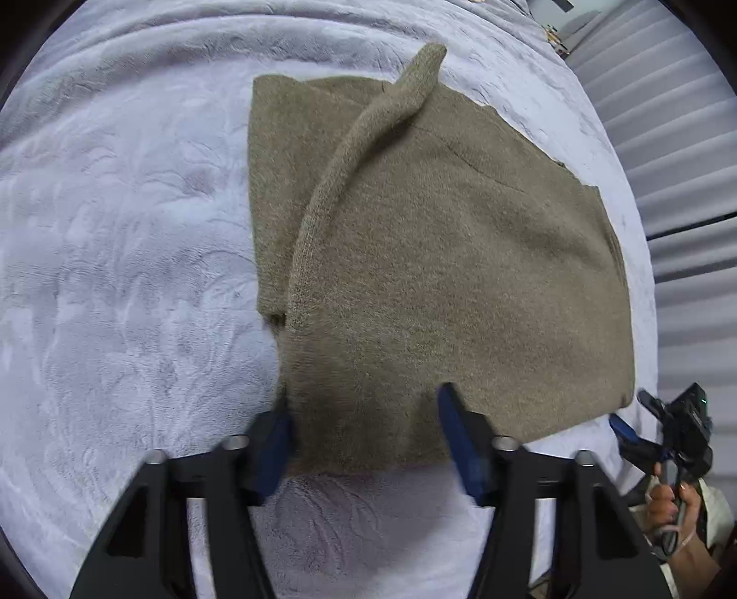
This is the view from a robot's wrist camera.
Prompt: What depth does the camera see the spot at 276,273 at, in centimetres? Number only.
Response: 12.1

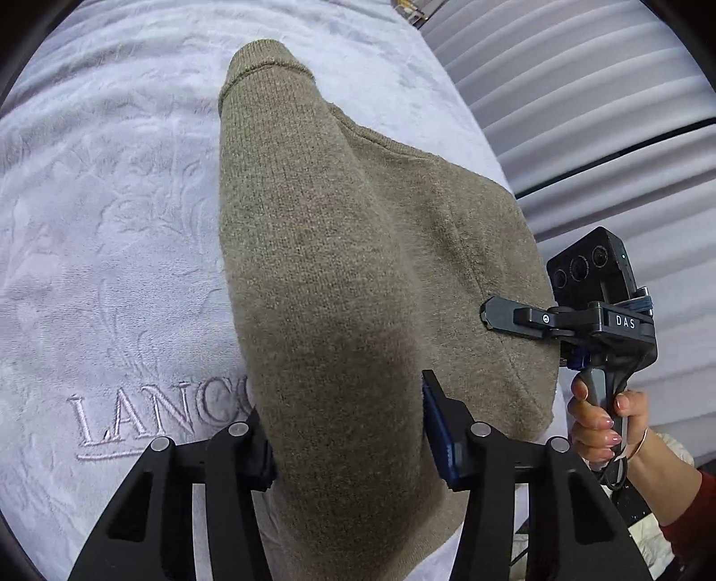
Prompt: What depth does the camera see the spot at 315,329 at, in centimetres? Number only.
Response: 6.7

